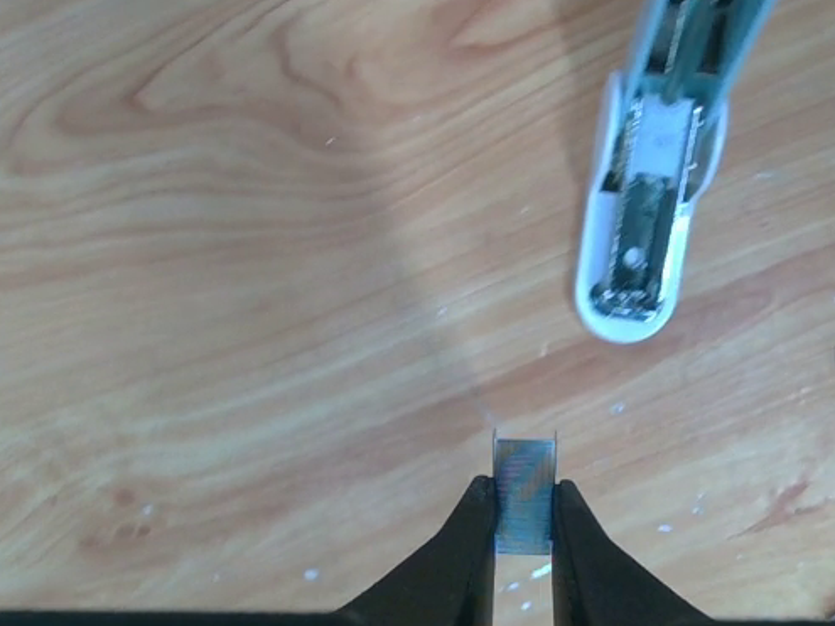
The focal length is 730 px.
<question>How far does the hand have to reach forward to get level with the stapler seen at x=700, y=22 in mm? Return JSON.</question>
<answer>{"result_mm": 74}</answer>
<question>Say whether the stapler seen at x=700, y=22 is left of the gripper. Return JSON.</question>
<answer>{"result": false}</answer>
